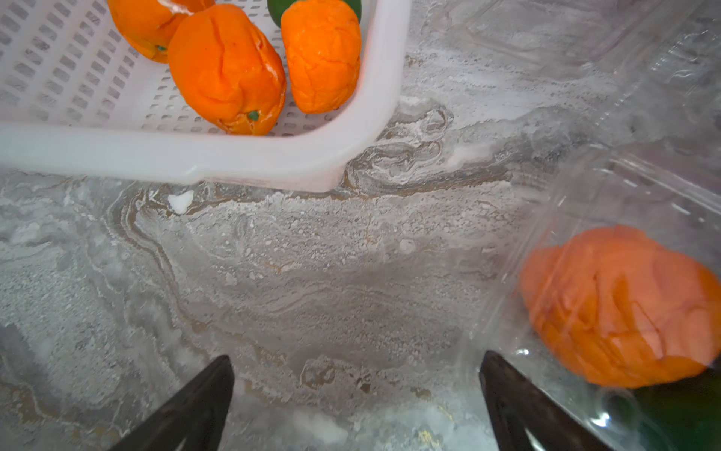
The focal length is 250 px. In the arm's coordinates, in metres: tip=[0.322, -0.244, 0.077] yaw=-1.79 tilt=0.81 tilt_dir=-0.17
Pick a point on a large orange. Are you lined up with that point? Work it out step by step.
Large orange: at (146, 21)
Going straight down, the gripper lands at: (364, 345)
Gap right in the picture ~ -0.149 m
Gap up in the picture ~ 0.201 m
Picture right, in the arm's axes = (cos(yaw), sin(yaw)) = (cos(-1.79), sin(-1.79)) = (-0.217, -0.976)
Picture up, in the arm's axes = (-sin(yaw), cos(yaw)) = (0.976, -0.217)
Move = gap right * picture right + gap up * picture up = -0.149 * (-0.217, -0.976) + 0.201 * (0.976, -0.217) = (0.229, 0.102) m
Goal = tip + move = (0.322, -0.244) + (0.229, 0.102) = (0.551, -0.142) m
Length of the move = sqrt(0.229**2 + 0.102**2) = 0.251 m
Lined up (within 0.02 m)? 0.251 >= 0.02, so no
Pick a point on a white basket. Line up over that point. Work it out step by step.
White basket: at (96, 115)
Going straight down, the gripper lands at: (364, 345)
Gap right in the picture ~ -0.211 m
Gap up in the picture ~ 0.159 m
Picture right, in the arm's axes = (cos(yaw), sin(yaw)) = (cos(-1.79), sin(-1.79)) = (-0.217, -0.976)
Picture up, in the arm's axes = (-sin(yaw), cos(yaw)) = (0.976, -0.217)
Move = gap right * picture right + gap up * picture up = -0.211 * (-0.217, -0.976) + 0.159 * (0.976, -0.217) = (0.201, 0.171) m
Goal = tip + move = (0.322, -0.244) + (0.201, 0.171) = (0.523, -0.073) m
Length of the move = sqrt(0.201**2 + 0.171**2) = 0.264 m
Already lined up (within 0.02 m)? 0.264 >= 0.02, so no
